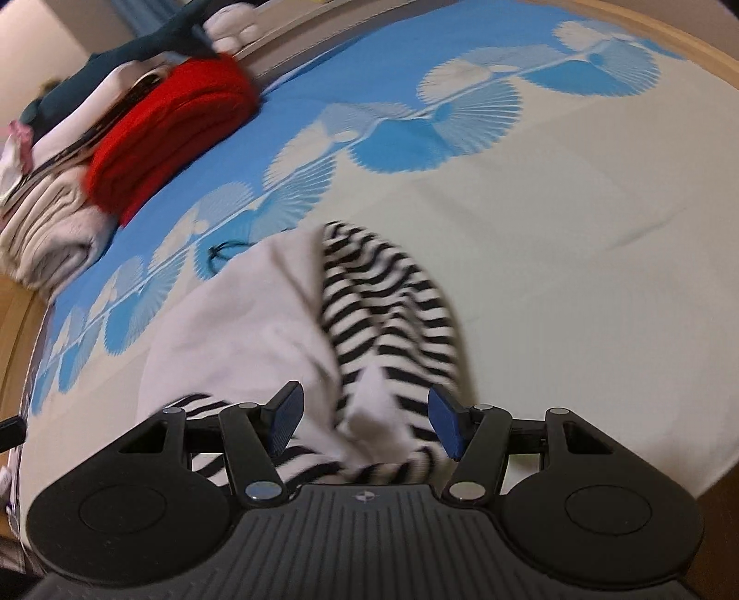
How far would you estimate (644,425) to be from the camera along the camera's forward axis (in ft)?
0.521

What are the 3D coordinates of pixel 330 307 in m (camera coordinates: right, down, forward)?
(-0.027, -0.003, 0.262)

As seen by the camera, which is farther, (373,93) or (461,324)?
(373,93)

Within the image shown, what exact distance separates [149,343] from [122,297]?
9.68 inches

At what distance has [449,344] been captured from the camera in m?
0.236

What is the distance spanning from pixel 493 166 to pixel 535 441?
0.317 metres

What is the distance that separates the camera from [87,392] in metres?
0.507

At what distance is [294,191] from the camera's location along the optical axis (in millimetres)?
468

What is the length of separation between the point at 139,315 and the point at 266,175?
33.5 cm

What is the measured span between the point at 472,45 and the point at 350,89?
0.264 metres

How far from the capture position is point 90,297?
74.2 centimetres

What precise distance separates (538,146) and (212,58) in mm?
991

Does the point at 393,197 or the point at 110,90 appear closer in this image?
the point at 393,197

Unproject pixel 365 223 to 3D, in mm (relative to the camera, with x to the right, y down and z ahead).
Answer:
(-2, -95, 362)

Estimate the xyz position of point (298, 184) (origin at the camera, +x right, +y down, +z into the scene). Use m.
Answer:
(-0.100, -0.185, 0.474)

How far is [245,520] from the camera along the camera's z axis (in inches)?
1.91

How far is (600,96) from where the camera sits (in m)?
0.306

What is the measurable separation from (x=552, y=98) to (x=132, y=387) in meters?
0.715

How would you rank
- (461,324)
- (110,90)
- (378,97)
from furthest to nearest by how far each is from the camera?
(110,90)
(378,97)
(461,324)

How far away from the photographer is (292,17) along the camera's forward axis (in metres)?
0.947

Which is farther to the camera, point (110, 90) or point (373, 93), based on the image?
point (110, 90)

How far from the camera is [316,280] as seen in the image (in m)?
0.272

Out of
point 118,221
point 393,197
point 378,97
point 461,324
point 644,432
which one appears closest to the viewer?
point 644,432
